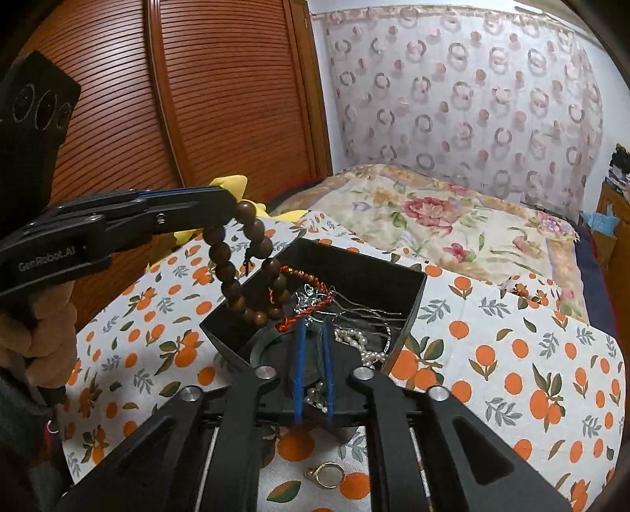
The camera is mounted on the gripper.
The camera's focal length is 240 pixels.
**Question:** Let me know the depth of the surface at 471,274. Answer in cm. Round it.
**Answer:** It's 60 cm away.

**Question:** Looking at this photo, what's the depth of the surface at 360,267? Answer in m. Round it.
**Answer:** It's roughly 0.21 m from the lens.

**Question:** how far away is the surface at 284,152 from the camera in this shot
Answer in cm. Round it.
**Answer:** 107 cm or so.

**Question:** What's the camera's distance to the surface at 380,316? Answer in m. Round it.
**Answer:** Around 0.20 m.

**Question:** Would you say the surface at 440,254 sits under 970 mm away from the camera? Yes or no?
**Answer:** Yes.

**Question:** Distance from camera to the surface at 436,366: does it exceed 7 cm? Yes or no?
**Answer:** Yes.

